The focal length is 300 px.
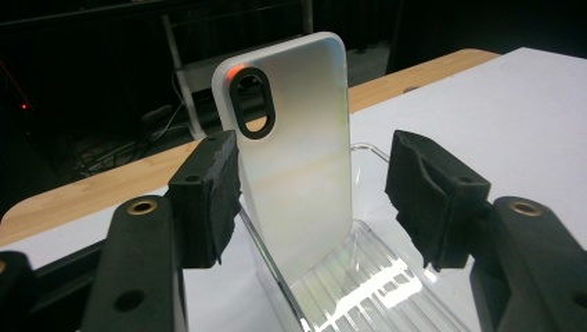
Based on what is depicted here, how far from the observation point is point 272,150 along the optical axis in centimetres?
15.1

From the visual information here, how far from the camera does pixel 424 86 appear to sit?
0.446 meters

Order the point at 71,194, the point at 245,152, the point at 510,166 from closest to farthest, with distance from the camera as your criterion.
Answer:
the point at 245,152, the point at 510,166, the point at 71,194

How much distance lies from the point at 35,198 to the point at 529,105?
59.8 centimetres

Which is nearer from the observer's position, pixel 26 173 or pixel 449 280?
pixel 449 280

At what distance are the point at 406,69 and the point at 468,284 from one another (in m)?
0.438

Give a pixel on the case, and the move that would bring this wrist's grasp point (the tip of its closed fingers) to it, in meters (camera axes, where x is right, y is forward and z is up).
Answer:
(298, 172), offset (-0.007, 0.057, -0.001)

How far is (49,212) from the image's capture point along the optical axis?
0.309 meters

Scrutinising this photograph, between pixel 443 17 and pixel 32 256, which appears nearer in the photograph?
pixel 32 256

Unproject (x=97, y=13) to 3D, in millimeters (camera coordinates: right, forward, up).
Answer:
(-489, 744, 383)

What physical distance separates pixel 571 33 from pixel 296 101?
106.5 centimetres

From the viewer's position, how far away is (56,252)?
0.243 meters

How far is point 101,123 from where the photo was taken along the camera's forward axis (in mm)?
1461

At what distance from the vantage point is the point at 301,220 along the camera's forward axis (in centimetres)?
18.6

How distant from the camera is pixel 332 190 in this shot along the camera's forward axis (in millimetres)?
194

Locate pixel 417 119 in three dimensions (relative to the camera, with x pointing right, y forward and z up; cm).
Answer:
(15.3, 37.1, 5.8)

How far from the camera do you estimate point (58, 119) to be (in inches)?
55.97

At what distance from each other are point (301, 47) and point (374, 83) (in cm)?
39.5
